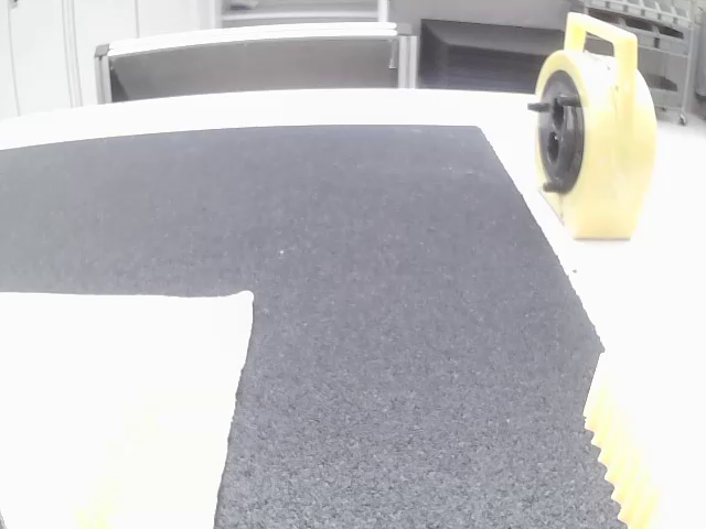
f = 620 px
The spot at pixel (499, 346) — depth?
43 centimeters
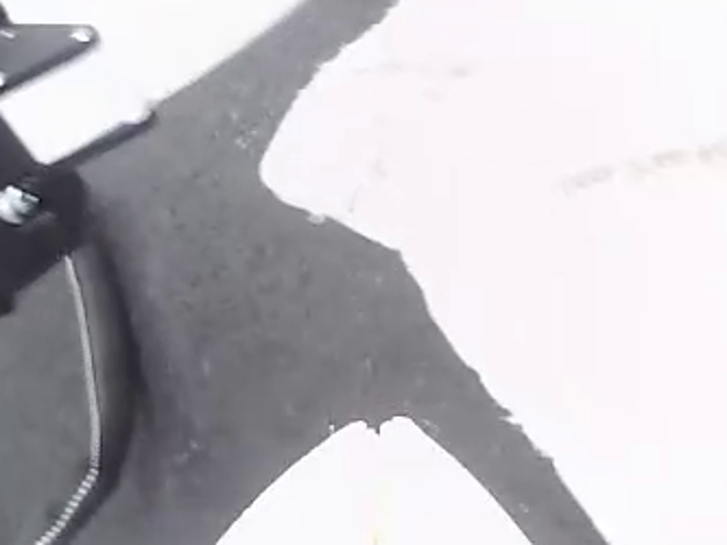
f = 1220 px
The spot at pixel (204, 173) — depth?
34 centimeters
